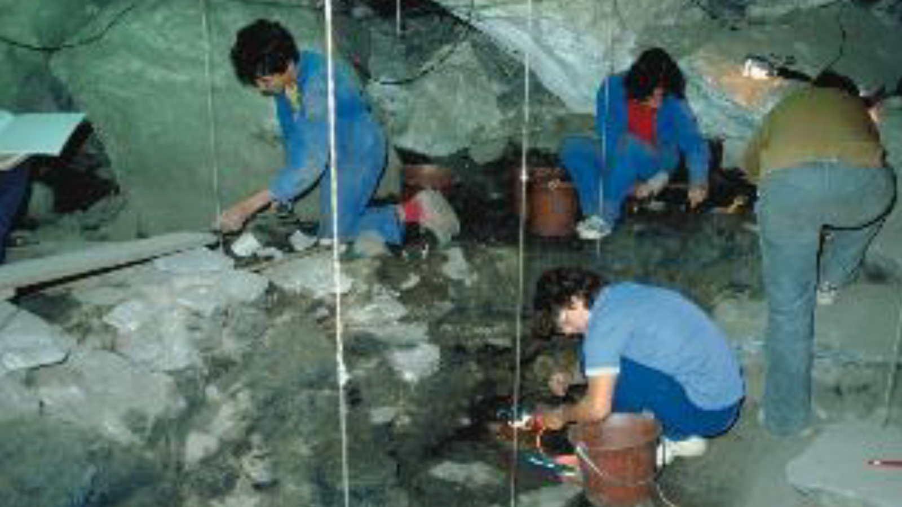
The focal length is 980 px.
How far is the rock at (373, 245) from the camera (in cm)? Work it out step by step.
Edge pixels: (352, 248), (388, 248)
Real size ~ 28.5 cm
Apparent size = 388 - 352 = 36 px
Distance from the camera = focal length * real size / apparent size = 980 * 28.5 / 36 = 775.8 cm
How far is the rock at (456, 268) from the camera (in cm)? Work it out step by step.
Edge pixels: (459, 246), (459, 281)
Real size ~ 27.3 cm
Apparent size = 281 - 246 = 35 px
Distance from the camera = focal length * real size / apparent size = 980 * 27.3 / 35 = 764.4 cm
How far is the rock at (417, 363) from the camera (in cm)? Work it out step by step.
Edge pixels: (386, 357), (441, 357)
Real size ~ 34.9 cm
Apparent size = 441 - 386 = 55 px
Distance from the camera = focal length * real size / apparent size = 980 * 34.9 / 55 = 621.9 cm
